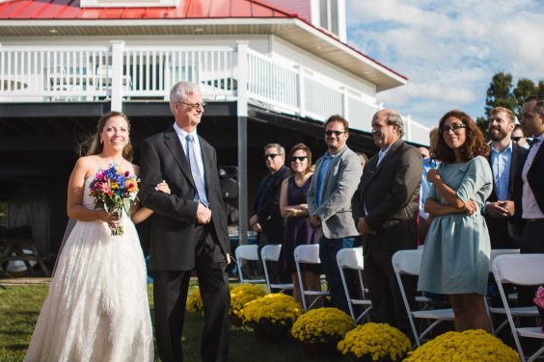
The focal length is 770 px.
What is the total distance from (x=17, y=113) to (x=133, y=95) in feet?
7.85

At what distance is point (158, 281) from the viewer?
18.6ft

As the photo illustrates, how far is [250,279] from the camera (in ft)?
47.3

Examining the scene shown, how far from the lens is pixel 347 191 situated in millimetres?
7797

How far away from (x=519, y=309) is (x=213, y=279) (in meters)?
2.23

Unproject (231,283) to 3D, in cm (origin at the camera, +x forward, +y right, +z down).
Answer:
(1429, -73, 189)

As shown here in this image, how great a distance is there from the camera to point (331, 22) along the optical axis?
82.2ft

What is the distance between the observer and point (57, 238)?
2534 cm

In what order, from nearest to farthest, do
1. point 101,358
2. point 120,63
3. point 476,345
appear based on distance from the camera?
point 476,345, point 101,358, point 120,63

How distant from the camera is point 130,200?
5.52 m

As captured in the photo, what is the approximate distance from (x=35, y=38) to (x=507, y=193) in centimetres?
1702

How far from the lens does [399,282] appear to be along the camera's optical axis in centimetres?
613

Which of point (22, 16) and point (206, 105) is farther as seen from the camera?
point (22, 16)

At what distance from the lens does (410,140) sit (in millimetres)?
22588

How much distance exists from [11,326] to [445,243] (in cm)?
574

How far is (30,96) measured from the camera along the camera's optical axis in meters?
16.3

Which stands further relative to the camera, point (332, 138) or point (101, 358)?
point (332, 138)

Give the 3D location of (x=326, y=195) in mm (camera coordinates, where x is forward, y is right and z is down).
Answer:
(8034, 575, 156)

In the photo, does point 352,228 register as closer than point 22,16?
Yes

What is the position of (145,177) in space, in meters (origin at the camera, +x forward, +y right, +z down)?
(5.59, -0.91, -0.03)

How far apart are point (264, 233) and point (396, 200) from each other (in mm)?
4362

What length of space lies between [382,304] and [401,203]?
3.00 feet

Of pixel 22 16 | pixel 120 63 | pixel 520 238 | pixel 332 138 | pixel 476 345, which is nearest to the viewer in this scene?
pixel 476 345
